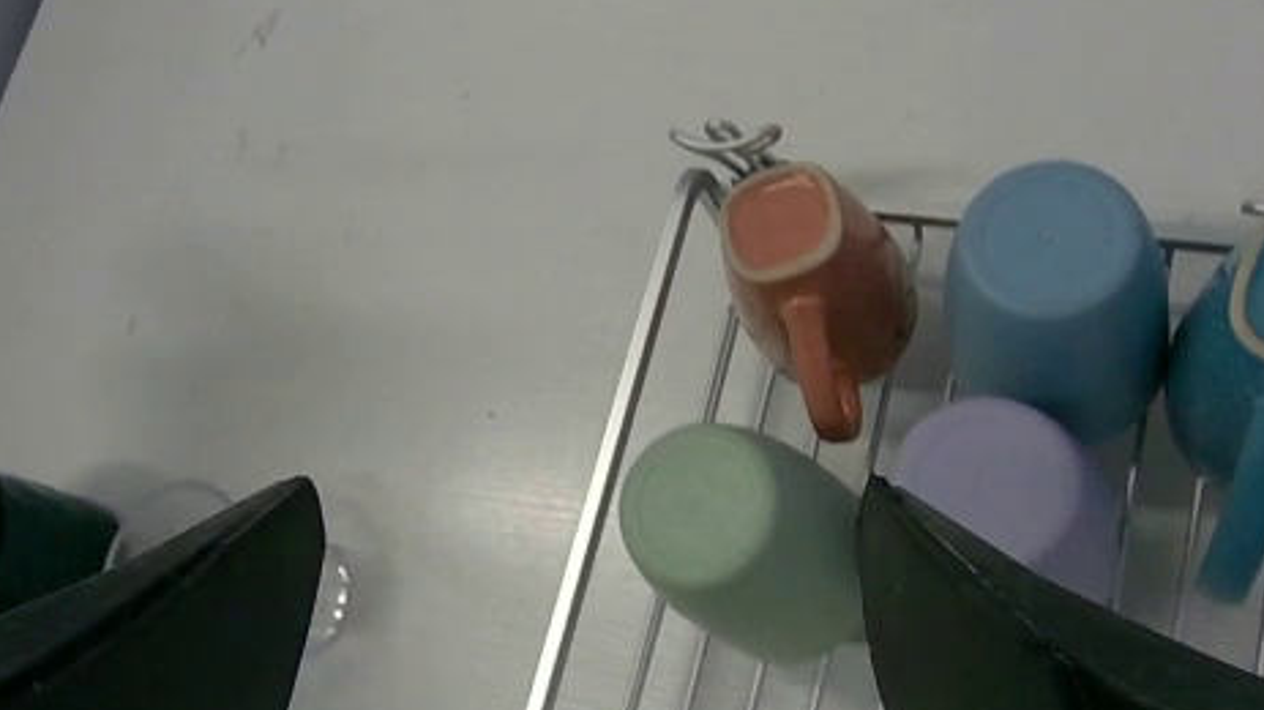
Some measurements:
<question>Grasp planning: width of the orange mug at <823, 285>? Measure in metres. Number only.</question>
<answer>0.062</answer>
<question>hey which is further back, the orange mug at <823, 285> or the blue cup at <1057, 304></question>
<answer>orange mug</answer>
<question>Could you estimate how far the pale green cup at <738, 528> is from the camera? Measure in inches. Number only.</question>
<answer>12.7</answer>
